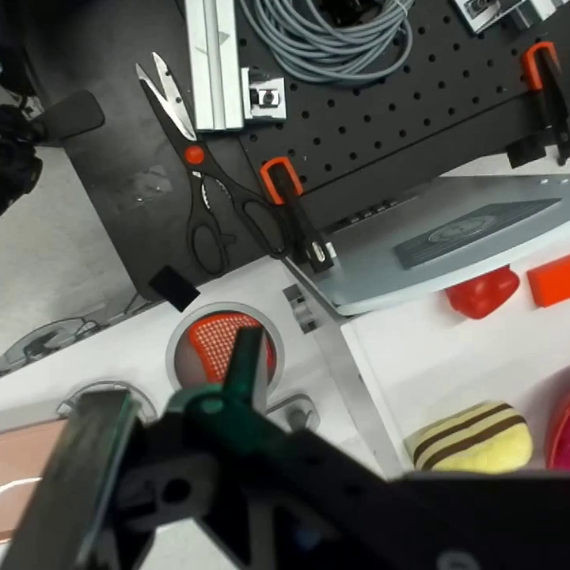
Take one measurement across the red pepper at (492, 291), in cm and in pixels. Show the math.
Real size: about 5.0 cm
Endpoints: (453, 307), (519, 282)
Apparent size = sqrt((519 - 453)^2 + (307 - 282)^2) = 71 px
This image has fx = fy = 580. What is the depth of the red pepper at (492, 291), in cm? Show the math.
Depth = focal length * real size / apparent size = 580 * 5.0 / 71 = 40.8 cm
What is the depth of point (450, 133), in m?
0.535
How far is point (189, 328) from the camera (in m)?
0.796
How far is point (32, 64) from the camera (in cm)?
47.8
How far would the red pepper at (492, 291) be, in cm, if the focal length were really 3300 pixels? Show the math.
Depth = focal length * real size / apparent size = 3300 * 5.0 / 71 = 232.4 cm
